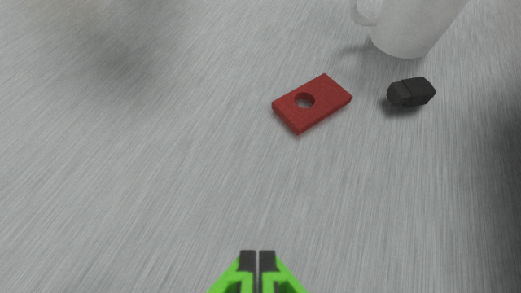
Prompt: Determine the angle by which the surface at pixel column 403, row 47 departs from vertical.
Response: 4°

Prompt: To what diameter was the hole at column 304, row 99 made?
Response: 0.8 inches

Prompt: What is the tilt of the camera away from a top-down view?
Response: 30°

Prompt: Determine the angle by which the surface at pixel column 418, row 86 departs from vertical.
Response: 90°

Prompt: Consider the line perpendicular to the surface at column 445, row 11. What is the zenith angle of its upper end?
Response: 89°

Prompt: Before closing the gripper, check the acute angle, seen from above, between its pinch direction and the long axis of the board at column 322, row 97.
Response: 36°

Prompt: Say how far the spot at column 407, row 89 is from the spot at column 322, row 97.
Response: 3.2 inches

